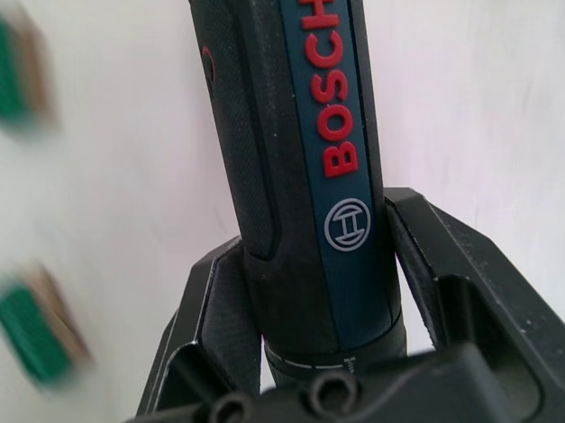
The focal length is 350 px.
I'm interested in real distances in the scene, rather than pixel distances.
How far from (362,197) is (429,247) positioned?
0.02 m

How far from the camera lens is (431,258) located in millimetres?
62

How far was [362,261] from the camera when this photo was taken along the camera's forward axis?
74 mm

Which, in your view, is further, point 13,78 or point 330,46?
point 13,78

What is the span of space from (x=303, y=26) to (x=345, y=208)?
0.03 metres

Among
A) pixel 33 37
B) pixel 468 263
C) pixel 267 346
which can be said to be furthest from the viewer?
pixel 33 37

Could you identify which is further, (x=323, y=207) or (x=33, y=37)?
(x=33, y=37)

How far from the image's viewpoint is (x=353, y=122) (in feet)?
0.22

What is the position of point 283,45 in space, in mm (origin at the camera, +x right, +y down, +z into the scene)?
(0, -29, 61)

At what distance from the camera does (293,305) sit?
7.6cm

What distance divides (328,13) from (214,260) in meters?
0.06

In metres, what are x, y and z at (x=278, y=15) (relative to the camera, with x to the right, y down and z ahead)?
(-0.001, -0.034, 0.060)

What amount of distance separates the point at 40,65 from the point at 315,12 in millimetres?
124

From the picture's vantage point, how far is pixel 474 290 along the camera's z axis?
57 millimetres

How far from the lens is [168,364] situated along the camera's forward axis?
0.199 feet

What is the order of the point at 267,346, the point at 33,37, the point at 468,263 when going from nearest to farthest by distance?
1. the point at 468,263
2. the point at 267,346
3. the point at 33,37

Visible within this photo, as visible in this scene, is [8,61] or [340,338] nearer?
[340,338]

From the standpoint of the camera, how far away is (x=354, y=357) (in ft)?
0.26

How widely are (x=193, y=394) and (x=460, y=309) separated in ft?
0.16

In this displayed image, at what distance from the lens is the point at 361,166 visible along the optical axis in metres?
0.07

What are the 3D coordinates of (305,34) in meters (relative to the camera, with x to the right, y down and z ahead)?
(0.004, -0.031, 0.062)

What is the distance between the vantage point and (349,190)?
0.227 feet
